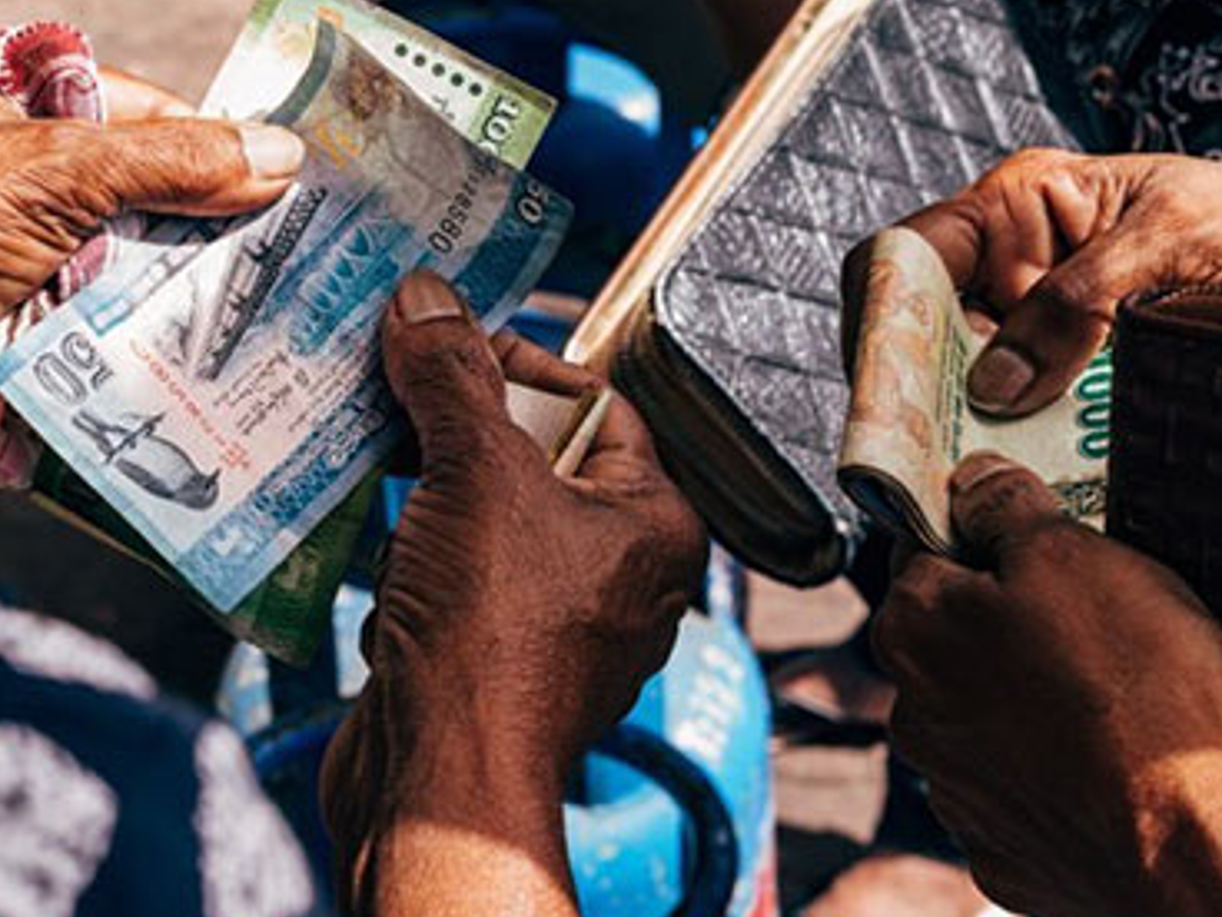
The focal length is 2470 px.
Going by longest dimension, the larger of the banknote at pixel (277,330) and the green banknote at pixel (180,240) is the green banknote.
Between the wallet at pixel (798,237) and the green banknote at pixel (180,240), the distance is 157 mm.
